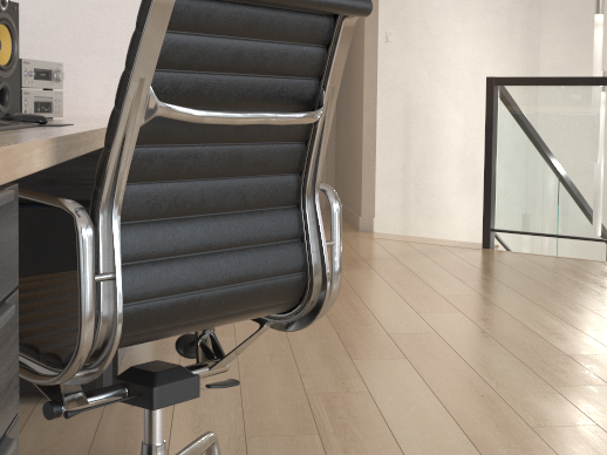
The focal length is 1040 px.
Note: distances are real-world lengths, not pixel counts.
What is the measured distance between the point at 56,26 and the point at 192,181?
212 cm

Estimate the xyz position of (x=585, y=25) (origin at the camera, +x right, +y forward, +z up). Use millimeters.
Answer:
(2320, 8353, 1666)

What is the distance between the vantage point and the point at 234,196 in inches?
67.7

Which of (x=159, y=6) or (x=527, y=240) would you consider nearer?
(x=159, y=6)

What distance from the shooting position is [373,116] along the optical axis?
671cm

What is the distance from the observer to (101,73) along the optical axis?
3.60m

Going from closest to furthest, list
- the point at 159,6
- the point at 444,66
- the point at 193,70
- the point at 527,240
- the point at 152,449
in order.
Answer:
the point at 159,6, the point at 193,70, the point at 152,449, the point at 527,240, the point at 444,66

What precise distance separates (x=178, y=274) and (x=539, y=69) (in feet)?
23.6

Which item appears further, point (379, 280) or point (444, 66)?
point (444, 66)

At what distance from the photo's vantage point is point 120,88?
4.79 feet

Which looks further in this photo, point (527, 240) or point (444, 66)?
point (444, 66)

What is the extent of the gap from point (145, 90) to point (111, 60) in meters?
2.19

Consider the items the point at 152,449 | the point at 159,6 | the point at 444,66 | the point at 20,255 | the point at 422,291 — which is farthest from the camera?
the point at 444,66

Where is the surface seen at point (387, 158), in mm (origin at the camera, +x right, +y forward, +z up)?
(553, 6818, 452)

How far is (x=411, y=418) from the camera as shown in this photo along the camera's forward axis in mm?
2716

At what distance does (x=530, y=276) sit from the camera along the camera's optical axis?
503cm

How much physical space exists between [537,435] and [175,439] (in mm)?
886

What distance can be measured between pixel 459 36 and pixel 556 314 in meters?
3.74

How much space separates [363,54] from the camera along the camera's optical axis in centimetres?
673

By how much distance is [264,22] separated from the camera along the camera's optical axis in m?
1.62

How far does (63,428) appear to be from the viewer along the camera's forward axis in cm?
265

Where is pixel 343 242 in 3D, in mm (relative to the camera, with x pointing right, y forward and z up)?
(245, 6272, -87)

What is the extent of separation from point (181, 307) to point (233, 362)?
1692mm
